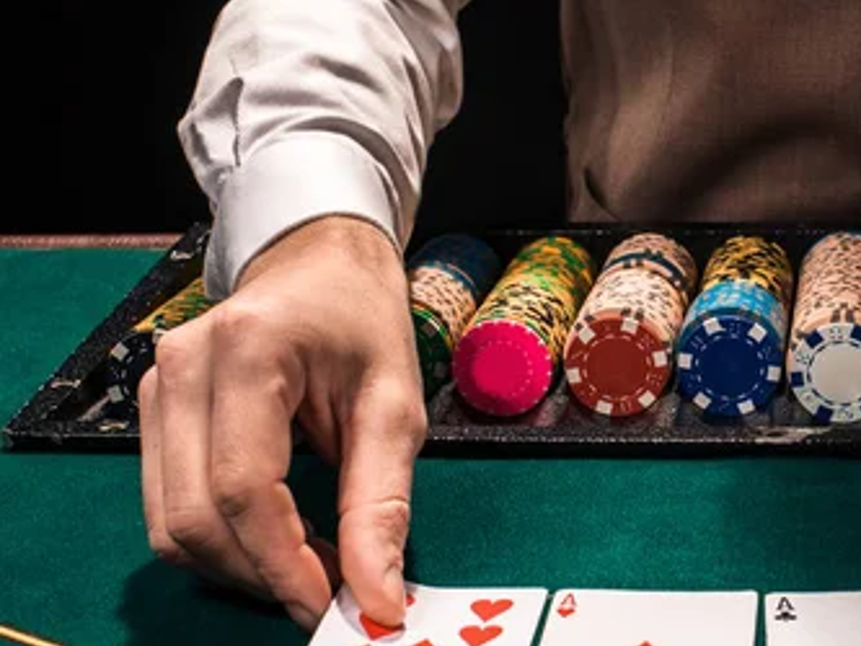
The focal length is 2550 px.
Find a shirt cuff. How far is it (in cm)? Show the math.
Pixel: (290, 200)
Opposite edges: (205, 251), (373, 161)
Size in pixels = √((373 - 205)² + (251 - 161)²) = 191 px
Actual size ≈ 7.0 cm
Distance = focal length × actual size / size in pixels = 2550 × 7.0 / 191 = 93.5 cm
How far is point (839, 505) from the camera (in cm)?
88.8
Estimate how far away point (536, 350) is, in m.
0.95
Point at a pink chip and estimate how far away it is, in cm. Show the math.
Pixel: (502, 368)
Opposite edges: (453, 355), (549, 381)
Size in pixels = √((549 - 453)² + (381 - 355)²) = 99 px
Actual size ≈ 3.7 cm
Distance = focal length × actual size / size in pixels = 2550 × 3.7 / 99 = 95.3 cm
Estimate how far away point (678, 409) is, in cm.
95.2
